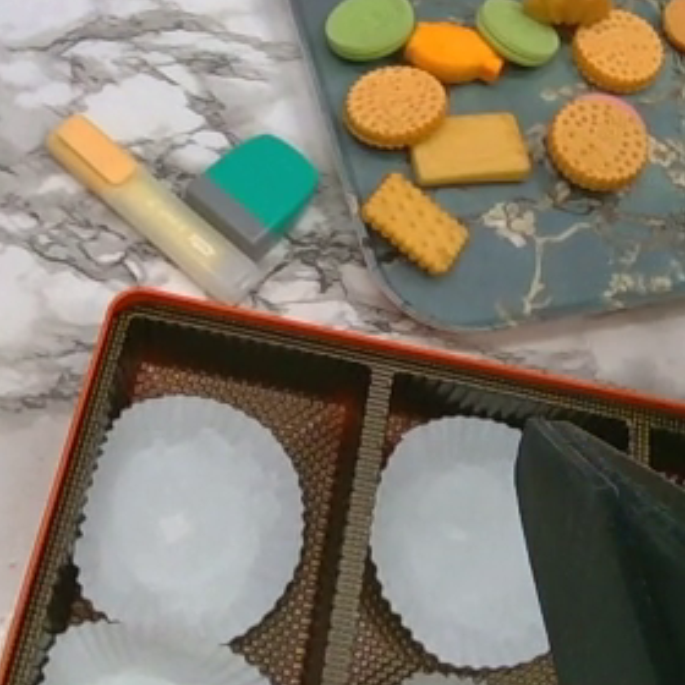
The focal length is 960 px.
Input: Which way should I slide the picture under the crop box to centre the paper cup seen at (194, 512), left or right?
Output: right
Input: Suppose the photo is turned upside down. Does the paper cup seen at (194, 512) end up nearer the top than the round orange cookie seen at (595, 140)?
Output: yes
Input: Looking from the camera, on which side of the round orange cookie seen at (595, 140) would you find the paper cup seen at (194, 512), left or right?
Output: left
